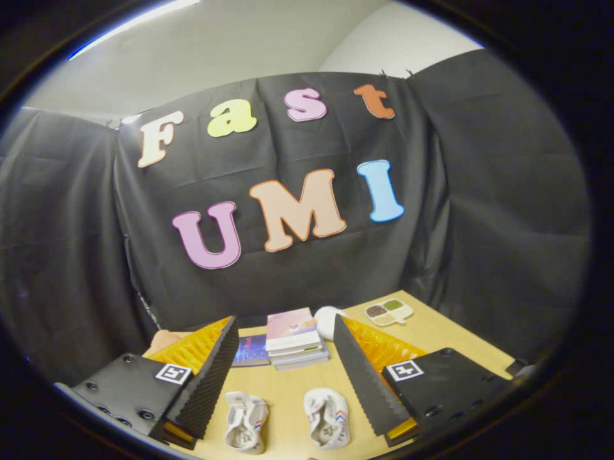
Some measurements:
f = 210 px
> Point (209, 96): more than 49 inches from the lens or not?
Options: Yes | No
No
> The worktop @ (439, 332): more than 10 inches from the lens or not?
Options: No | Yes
Yes
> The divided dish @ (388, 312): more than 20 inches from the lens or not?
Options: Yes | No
Yes
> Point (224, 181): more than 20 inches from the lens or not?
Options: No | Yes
Yes
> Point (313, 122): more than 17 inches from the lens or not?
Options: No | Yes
Yes
